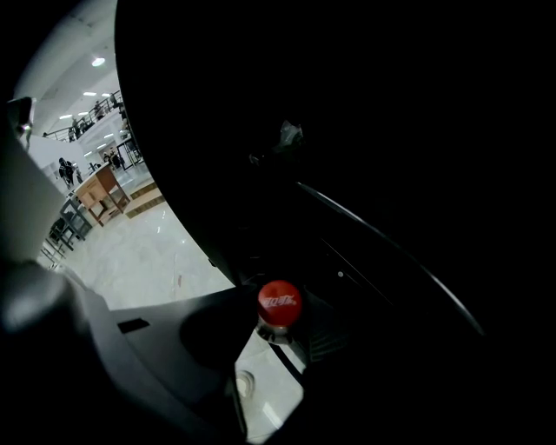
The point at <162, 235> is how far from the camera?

980mm

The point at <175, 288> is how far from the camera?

662mm

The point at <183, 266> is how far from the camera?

775mm

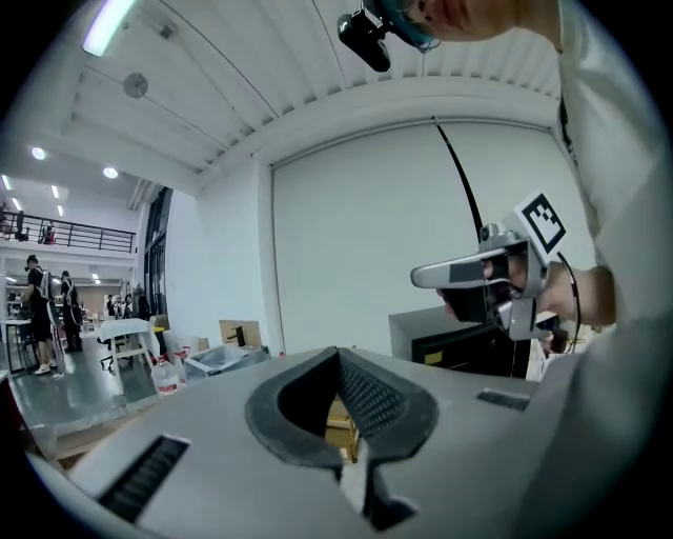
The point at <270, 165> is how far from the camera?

1596mm

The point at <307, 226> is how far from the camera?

1403mm

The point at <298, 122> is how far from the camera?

1221mm

